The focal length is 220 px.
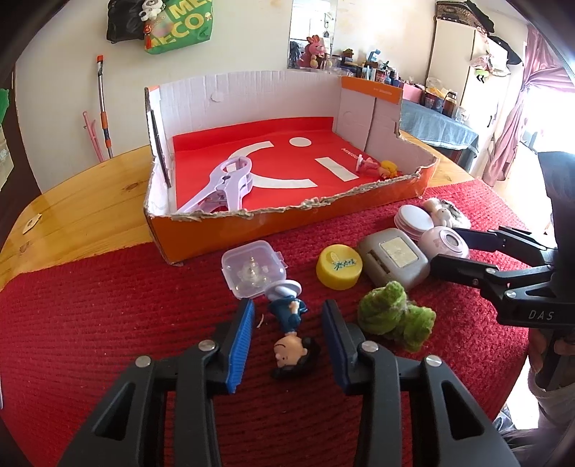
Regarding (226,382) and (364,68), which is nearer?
(226,382)

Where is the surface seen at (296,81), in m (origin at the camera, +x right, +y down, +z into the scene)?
(0.013, -0.248, 0.255)

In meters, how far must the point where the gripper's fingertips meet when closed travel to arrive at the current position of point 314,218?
0.070

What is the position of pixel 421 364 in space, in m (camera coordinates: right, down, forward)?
(0.052, 0.045, 0.066)

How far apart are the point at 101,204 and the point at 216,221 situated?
21.0 cm

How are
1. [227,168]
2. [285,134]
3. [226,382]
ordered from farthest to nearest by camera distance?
[285,134] > [227,168] > [226,382]

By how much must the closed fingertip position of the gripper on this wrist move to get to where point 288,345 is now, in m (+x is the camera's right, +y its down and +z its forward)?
(0.000, 0.010, -0.034)

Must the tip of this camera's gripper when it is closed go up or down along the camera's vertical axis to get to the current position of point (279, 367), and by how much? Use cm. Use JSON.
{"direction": "down", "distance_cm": 2.3}

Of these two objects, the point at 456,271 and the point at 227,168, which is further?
the point at 227,168

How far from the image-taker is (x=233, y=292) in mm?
125

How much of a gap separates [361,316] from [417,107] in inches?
46.75

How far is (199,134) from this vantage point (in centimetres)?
25.3

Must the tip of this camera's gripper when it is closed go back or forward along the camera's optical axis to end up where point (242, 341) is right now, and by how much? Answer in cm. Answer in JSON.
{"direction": "back", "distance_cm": 4.4}

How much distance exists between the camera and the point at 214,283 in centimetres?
13.4

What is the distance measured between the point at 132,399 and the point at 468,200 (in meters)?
0.397

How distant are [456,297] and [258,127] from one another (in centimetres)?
31.7

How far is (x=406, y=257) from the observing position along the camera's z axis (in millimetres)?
132

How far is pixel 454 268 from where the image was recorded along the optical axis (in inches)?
4.63

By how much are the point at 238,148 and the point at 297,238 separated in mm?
180

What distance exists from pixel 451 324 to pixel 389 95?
0.266 metres

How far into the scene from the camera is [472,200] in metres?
0.247

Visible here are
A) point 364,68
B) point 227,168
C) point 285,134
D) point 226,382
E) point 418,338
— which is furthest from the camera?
point 364,68

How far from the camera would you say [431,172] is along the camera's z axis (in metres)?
0.185

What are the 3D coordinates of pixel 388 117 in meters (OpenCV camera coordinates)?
(0.132, -0.174, 0.230)

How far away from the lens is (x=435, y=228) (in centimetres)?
15.2

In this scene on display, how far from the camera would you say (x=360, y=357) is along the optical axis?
0.239 feet

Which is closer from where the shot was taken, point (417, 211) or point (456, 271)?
point (456, 271)
